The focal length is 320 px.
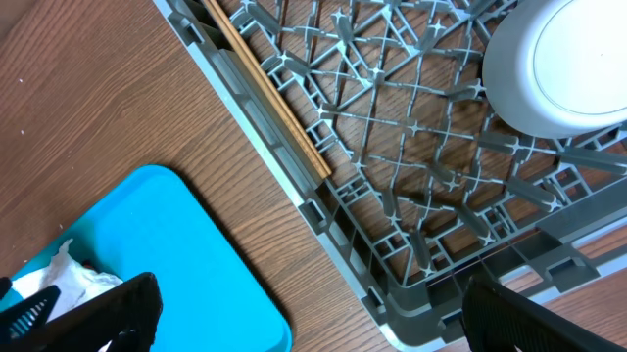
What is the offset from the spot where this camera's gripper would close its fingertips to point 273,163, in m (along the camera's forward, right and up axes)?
(0.168, -0.030, 0.044)

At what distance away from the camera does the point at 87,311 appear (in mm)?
68

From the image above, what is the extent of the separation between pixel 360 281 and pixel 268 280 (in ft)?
0.538

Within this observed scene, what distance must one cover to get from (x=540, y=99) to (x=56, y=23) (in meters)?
0.523

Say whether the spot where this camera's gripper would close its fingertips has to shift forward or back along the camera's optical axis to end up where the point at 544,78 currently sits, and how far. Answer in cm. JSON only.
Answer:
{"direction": "forward", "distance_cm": 11.8}

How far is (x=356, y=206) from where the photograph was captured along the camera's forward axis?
1.158ft

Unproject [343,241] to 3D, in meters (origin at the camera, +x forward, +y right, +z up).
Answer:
(0.290, 0.030, -0.061)

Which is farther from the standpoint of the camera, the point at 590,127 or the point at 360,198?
the point at 360,198

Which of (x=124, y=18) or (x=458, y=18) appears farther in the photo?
(x=124, y=18)

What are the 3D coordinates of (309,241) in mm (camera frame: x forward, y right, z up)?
(378, -2, -79)

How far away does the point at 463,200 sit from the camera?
1.073 ft

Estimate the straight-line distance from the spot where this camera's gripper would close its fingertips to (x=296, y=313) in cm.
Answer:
33.7

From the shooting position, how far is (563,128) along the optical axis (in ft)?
0.747

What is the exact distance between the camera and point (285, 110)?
12.93 inches

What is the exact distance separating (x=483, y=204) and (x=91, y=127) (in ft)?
1.575

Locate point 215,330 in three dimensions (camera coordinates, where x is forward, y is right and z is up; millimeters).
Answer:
(427, -129, -211)

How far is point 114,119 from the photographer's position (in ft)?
1.314

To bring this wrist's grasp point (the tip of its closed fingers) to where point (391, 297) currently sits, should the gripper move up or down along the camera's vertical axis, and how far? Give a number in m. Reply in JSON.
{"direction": "down", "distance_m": 0.089}

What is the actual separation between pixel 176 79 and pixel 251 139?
0.578 ft

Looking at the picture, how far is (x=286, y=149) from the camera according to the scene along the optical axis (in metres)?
0.298

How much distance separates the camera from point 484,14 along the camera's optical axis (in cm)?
29.0

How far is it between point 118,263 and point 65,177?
0.139 metres

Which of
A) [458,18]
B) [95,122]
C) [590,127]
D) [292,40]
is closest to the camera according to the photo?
[590,127]

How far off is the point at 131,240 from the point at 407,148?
37.4 centimetres

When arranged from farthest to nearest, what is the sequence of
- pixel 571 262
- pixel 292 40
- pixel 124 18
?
pixel 124 18
pixel 292 40
pixel 571 262

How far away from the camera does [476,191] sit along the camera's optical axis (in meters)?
0.328

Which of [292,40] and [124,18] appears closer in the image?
[292,40]
